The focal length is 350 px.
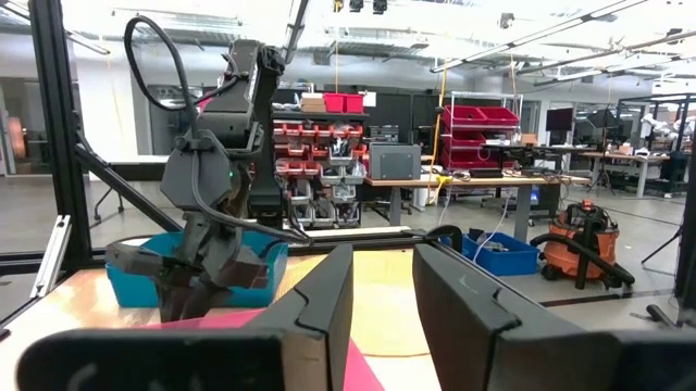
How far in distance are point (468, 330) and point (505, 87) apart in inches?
220.15

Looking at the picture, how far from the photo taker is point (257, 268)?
1.299 feet

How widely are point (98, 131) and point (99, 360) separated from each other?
5.387 meters

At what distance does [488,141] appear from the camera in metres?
3.290

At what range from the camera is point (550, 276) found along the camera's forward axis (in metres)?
2.487

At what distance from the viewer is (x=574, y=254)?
2371 mm

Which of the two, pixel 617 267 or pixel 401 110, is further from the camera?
pixel 401 110

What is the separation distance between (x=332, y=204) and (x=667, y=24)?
16.046 feet

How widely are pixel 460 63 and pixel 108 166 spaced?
4.965 m

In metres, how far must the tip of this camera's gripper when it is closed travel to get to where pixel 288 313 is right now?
0.051

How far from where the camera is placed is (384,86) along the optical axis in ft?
15.874

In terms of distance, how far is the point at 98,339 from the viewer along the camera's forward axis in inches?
1.36

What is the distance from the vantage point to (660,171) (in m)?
4.629

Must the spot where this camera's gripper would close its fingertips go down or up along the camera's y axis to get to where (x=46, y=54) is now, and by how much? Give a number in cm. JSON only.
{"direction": "up", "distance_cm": 25.5}

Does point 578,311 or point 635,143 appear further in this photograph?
point 635,143

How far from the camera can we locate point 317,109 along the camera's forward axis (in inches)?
94.86

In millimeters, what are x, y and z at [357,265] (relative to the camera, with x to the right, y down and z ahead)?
(16, 138, 701)

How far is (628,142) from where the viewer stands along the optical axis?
4.621 meters

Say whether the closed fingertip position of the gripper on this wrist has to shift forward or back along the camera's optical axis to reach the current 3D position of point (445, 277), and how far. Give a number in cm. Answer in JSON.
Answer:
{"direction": "back", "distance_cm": 2.8}

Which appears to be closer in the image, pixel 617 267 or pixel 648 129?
pixel 617 267

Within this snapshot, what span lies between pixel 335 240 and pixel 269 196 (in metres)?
0.185

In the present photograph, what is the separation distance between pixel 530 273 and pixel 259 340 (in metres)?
2.910

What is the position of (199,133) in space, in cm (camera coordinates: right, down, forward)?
(-15.0, -6.4, 35.1)

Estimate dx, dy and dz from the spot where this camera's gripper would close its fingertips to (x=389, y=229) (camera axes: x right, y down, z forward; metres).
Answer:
(0.092, 0.066, 0.783)

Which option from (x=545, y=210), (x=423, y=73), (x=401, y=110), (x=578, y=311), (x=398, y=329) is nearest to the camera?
(x=398, y=329)

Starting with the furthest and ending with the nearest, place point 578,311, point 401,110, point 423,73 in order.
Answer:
point 423,73 > point 401,110 > point 578,311

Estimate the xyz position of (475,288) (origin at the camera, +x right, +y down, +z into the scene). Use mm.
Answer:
(27, 20, 74)
